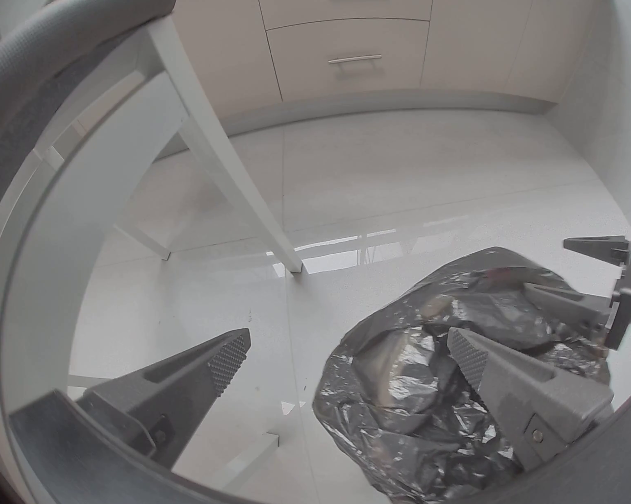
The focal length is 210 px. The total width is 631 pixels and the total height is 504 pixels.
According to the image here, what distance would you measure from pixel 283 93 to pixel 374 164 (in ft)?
1.18

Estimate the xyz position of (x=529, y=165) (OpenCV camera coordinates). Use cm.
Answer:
(73.6, -28.5, 46.7)

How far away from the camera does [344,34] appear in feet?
1.25

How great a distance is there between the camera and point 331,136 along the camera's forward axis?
63.4 centimetres

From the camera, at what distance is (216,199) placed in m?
0.58

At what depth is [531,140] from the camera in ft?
1.70

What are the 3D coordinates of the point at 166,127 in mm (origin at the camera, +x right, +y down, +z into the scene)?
(-102, -78, 112)

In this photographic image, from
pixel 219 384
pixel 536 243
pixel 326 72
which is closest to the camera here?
pixel 219 384

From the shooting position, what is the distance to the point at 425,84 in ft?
1.65

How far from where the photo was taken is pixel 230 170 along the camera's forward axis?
18.8 centimetres

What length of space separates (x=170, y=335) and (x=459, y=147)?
968 mm

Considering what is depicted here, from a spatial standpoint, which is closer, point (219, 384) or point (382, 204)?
point (219, 384)

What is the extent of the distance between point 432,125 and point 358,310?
0.69m

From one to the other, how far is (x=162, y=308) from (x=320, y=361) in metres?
0.39

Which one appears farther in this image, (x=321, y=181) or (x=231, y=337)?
(x=321, y=181)

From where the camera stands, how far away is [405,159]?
544mm

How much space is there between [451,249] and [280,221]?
1.332ft

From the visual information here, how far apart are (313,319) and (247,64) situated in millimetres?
670

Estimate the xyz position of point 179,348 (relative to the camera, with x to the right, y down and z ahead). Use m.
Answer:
(-0.303, 0.217, 0.416)

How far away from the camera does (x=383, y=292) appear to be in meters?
0.40

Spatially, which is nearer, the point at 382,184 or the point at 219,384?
the point at 219,384

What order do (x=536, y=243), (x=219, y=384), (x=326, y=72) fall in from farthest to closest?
(x=326, y=72), (x=536, y=243), (x=219, y=384)

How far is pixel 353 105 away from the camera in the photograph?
2.076 feet
